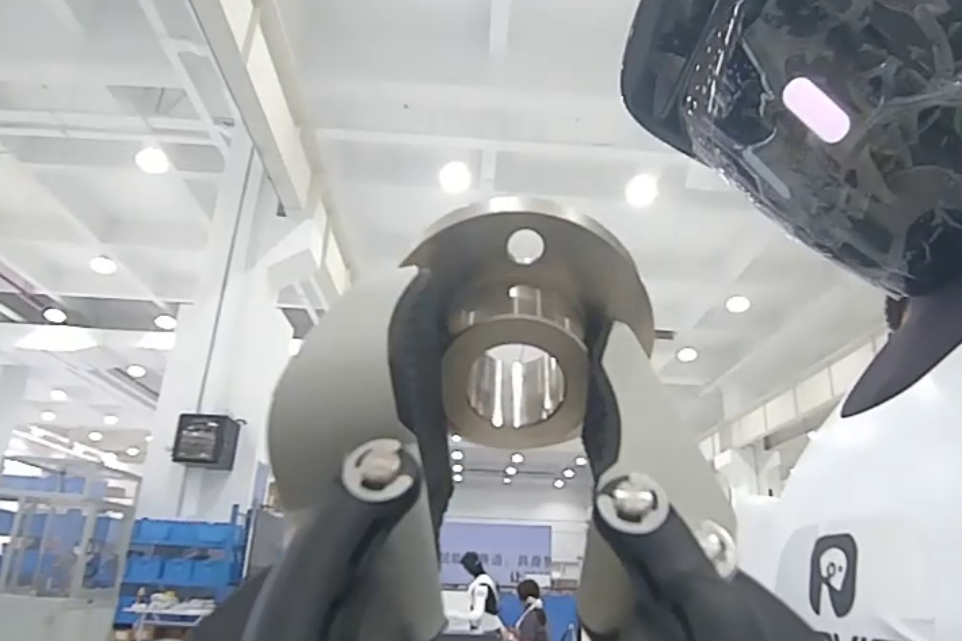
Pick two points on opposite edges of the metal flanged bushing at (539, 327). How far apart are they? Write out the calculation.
Actual size ≈ 4.9 cm
Endpoints: (504, 200), (570, 436)
Apparent size = √((570 - 504)² + (436 - 200)²) = 245 px
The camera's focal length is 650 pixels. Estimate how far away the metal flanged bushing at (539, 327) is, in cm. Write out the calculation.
Depth = focal length × actual size / apparent size = 650 × 4.9 / 245 = 13.0 cm
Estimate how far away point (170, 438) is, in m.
6.226
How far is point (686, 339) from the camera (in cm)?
800.5
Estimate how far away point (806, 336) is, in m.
7.449
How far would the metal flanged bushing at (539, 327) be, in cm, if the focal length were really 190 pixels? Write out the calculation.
Depth = focal length × actual size / apparent size = 190 × 4.9 / 245 = 3.8 cm
